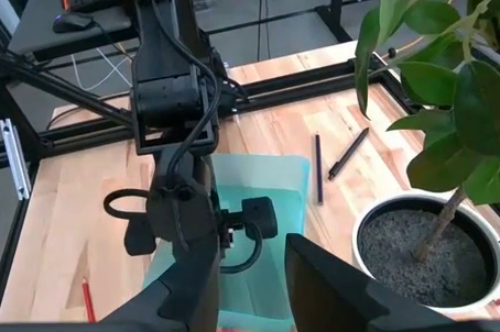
Q: how far are the fingertips from the white pot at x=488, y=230 (millimeters)? Leave out the unit.
334
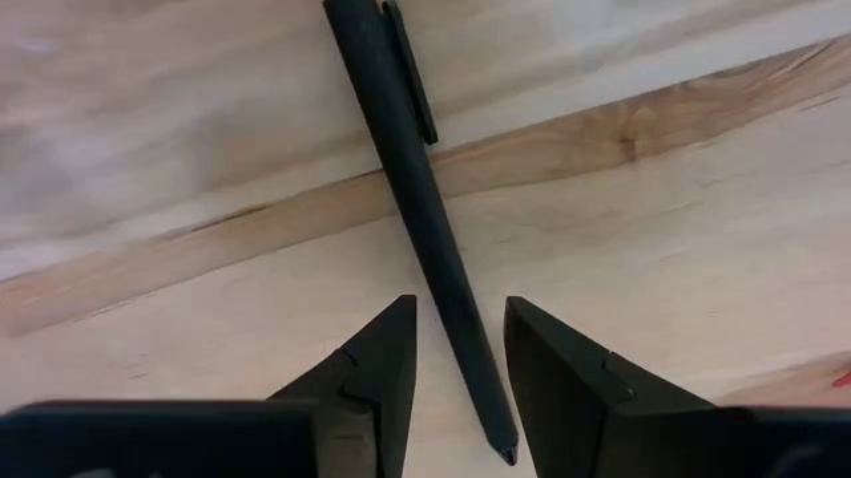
Q: how far are the fingertips from the black pen (millimeters)? Leave out the unit.
69
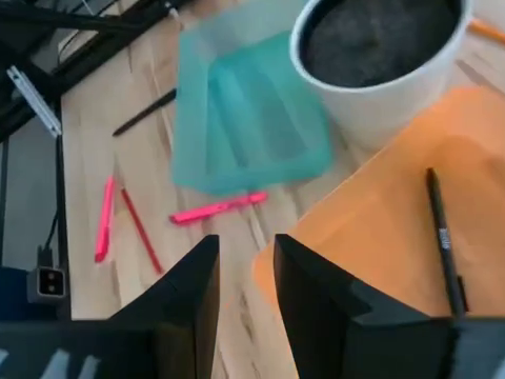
Q: how far are the fingertips from the black pen at x=453, y=280 (millimeters)? Leave out the unit.
276
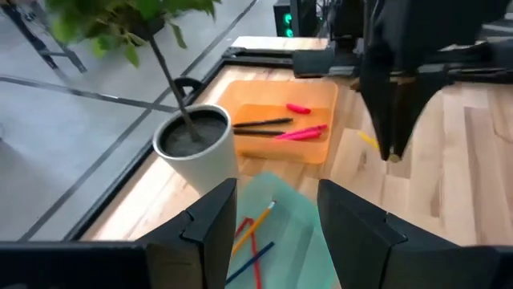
Q: how far are the fingertips from the yellow pencil at x=266, y=212 (millimeters)? Leave out the unit.
355
